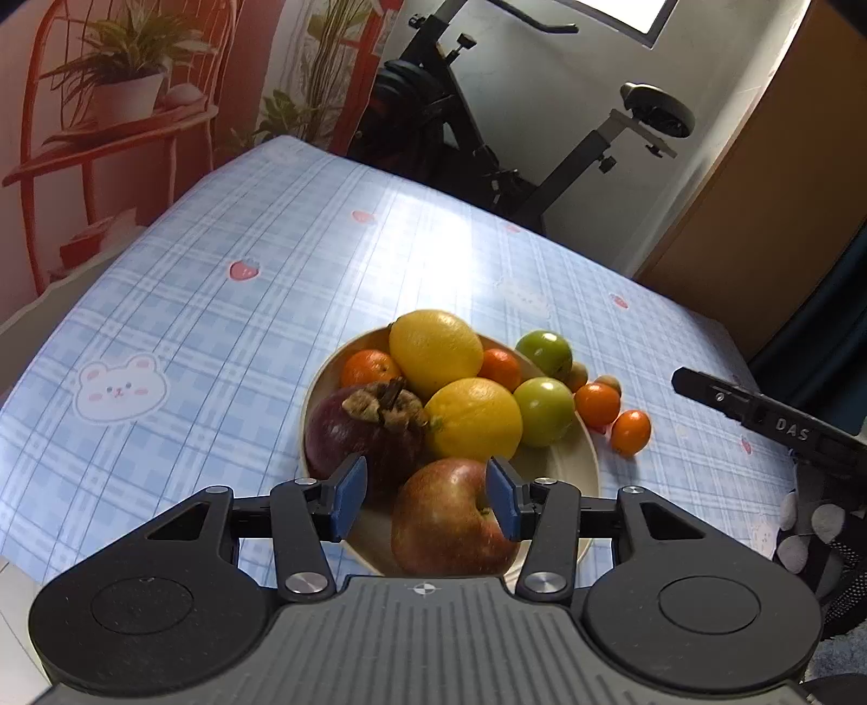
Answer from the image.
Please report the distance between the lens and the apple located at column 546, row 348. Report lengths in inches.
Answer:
12.1 in
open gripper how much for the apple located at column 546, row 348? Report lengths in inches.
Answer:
1.8 in
